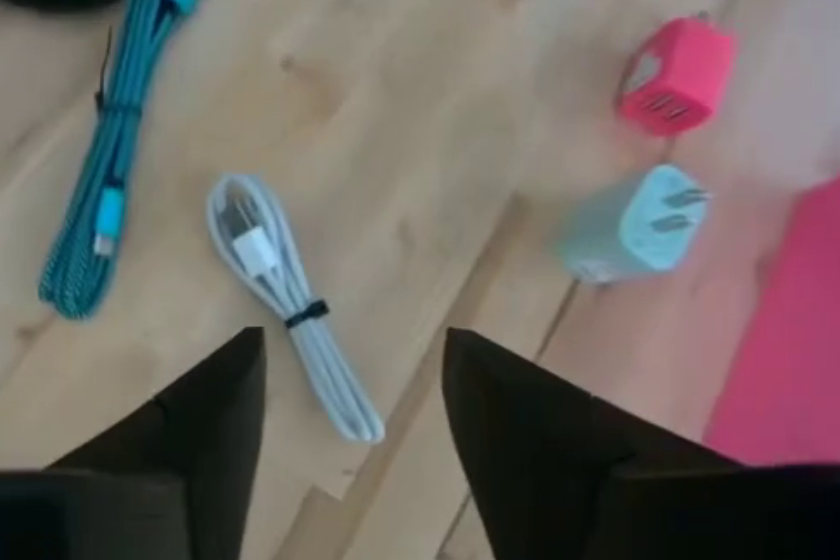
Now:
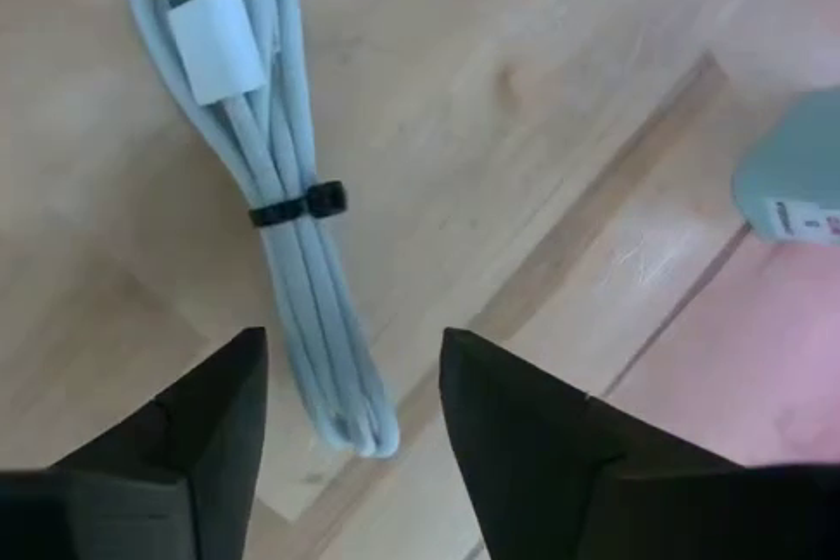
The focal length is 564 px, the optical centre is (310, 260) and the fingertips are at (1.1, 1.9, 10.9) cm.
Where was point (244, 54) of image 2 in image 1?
[267, 253]
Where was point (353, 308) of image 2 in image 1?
[343, 361]
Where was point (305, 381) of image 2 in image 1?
[330, 406]
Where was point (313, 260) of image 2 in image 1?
[317, 339]
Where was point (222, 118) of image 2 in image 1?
[262, 281]
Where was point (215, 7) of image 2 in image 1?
[252, 237]
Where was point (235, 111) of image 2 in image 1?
[268, 277]
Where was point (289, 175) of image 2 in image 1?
[298, 300]
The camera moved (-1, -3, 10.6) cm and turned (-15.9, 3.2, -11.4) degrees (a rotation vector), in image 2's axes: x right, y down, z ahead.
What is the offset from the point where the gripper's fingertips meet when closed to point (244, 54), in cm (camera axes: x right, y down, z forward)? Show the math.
Same point in image 1: (267, 253)
Lens distortion: small, but the parallax is too slight for a reliable depth
Depth ≈ 9.5 cm
Right of the camera = (x - centre x) × depth / focal length = (244 - 310) × 9.5 / 564 = -1.1 cm
Down from the camera = (y - centre y) × depth / focal length = (54 - 260) × 9.5 / 564 = -3.5 cm
Offset = (right, down, depth) - fingertips = (-1.1, -3.5, 9.5) - (1.1, 1.9, 10.9) = (-2.2, -5.4, -1.4) cm
Between the fingers? no
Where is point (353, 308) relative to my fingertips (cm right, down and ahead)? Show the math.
Same point in image 1: (343, 361)
Lens distortion: small
Without the rotation = (343, 361) rotated by (15.9, -3.2, 11.4) degrees = (306, 206)
Disparity in y = 206 - 308 = -102 px
Pixels from centre = 206 - 260 = -54 px
Depth = (focal length × move down - pixels from centre × move ahead) / disparity = (564 × (-3) - (-54) × 10.6) / (-102) = (-1692 - (-572.4)) / (-102) = -1119.6 / (-102) = 11.0 cm
Right of the camera = (x - centre x) × depth / focal length = (353 - 310) × 11.0 / 564 = 0.8 cm
Down from the camera = (y - centre y) × depth / focal length = (308 - 260) × 11.0 / 564 = 0.9 cm
Offset = (right, down, depth) - fingertips = (0.8, 0.9, 11.0) - (1.1, 1.9, 10.9) = (-0.3, -1.0, 0.1) cm
Between the fingers? yes
